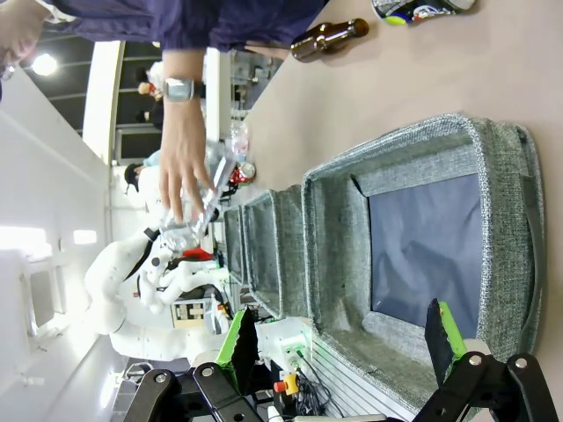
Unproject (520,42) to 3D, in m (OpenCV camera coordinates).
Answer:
(0.192, -0.140, 0.170)

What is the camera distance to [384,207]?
37.1cm

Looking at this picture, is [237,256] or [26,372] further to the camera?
[26,372]

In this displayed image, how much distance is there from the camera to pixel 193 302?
311.9 centimetres

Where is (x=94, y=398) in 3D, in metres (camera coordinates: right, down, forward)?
(-2.320, 2.270, 3.177)

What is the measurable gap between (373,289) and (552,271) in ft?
0.82

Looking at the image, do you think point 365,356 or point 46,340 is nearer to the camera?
point 365,356

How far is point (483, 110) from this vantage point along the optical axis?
0.739 ft

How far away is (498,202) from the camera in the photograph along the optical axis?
0.16 metres

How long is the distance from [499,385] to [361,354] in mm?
295

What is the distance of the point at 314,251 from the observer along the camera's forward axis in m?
0.42

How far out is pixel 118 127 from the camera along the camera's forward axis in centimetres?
535.1

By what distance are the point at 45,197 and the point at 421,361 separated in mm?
3682

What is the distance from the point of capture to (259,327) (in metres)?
1.04

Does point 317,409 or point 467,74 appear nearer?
point 467,74

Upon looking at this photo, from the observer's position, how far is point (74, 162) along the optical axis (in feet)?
12.52

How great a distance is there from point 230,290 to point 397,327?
2141 mm
